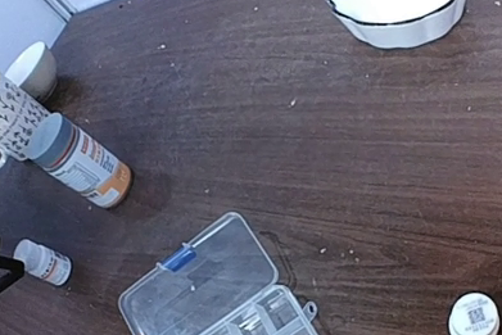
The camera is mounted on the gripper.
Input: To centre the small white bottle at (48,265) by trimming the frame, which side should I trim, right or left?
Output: Right
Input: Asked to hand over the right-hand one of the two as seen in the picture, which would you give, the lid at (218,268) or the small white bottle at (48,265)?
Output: The lid
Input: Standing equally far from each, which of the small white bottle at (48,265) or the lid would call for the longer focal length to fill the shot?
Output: The small white bottle
